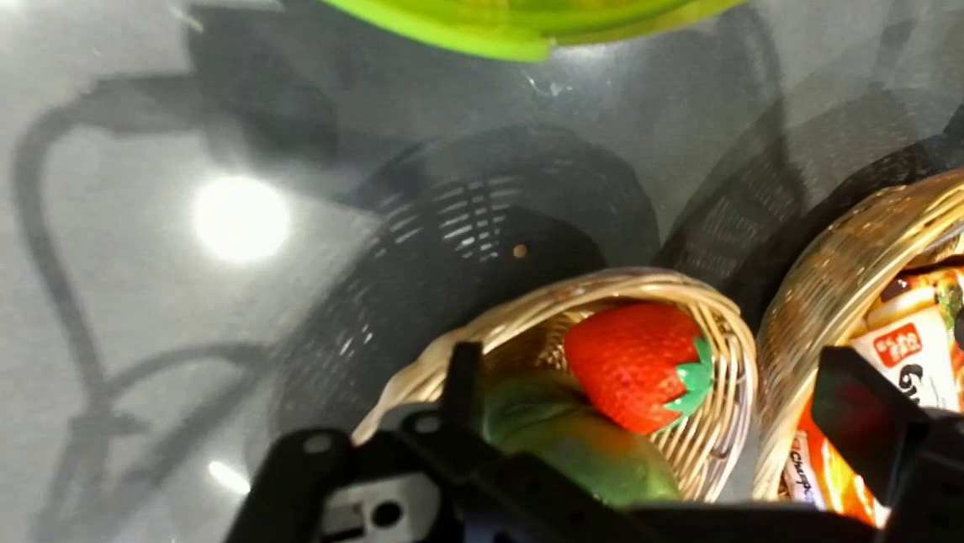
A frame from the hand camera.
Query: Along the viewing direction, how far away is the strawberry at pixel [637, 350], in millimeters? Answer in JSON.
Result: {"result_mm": 201}
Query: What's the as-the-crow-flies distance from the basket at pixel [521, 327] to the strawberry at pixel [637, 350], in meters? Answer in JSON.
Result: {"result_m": 0.043}
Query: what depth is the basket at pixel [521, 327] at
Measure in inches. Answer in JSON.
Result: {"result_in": 7.1}
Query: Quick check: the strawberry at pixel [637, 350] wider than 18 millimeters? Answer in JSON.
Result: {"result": true}
